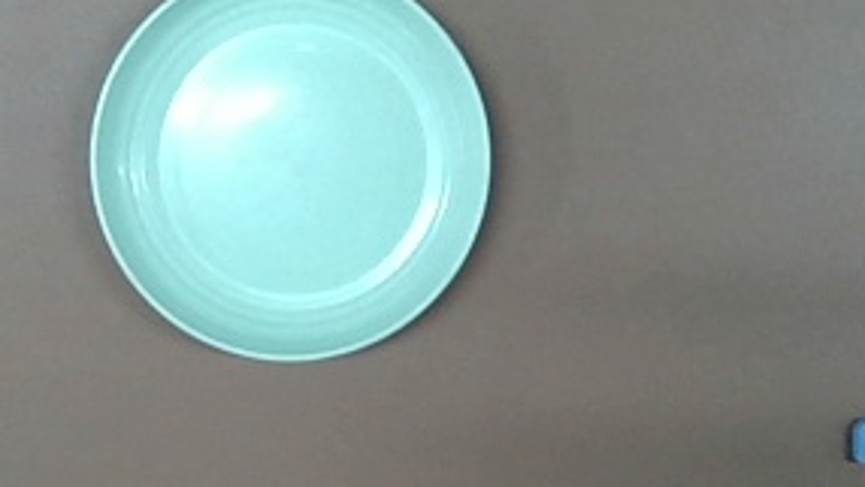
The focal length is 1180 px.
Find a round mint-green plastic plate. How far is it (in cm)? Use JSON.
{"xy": [288, 137], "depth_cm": 60.0}
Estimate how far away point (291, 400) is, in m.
0.62
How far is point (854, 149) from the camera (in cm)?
59.1
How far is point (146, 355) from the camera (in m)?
0.62
